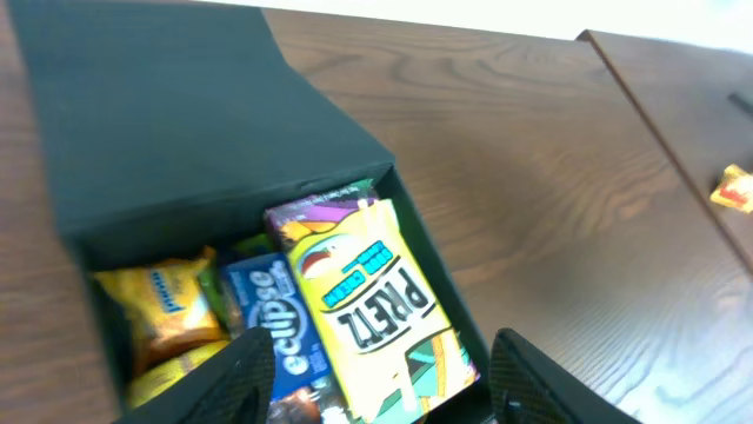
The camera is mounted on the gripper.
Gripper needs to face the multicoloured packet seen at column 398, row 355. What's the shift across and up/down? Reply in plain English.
For the TCP to aim directly at the multicoloured packet seen at column 398, row 355, the required in-plane correction is 12 mm to the right and 99 mm down.

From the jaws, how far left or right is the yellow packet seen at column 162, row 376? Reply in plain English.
Taken left-right from the claw, the yellow packet seen at column 162, row 376 is located 108 mm to the left.

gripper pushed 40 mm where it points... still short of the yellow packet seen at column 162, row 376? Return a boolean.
true

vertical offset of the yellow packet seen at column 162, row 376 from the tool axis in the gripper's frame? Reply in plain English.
To bring the jaws onto the yellow packet seen at column 162, row 376 vertically in the wrist view, the gripper should travel 86 mm down.

